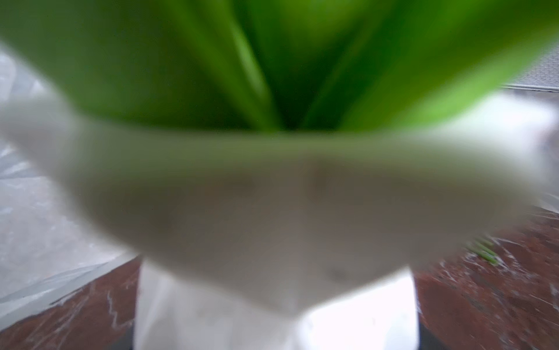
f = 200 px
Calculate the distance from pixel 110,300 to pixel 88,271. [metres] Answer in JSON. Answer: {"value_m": 0.083}
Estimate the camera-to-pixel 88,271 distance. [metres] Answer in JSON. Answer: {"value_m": 0.283}
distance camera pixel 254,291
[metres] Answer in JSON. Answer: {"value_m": 0.068}
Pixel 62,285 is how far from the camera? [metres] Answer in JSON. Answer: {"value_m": 0.266}
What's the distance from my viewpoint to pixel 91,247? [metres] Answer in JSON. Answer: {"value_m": 0.286}
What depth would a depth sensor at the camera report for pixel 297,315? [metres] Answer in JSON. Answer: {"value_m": 0.067}
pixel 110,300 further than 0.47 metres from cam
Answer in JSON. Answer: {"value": false}
